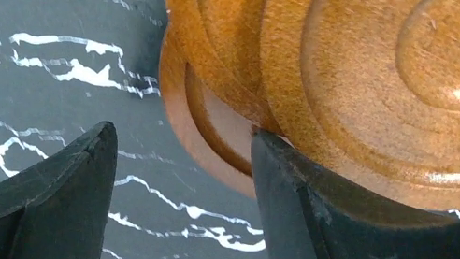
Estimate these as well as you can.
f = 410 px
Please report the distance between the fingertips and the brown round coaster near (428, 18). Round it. approximately 9 centimetres
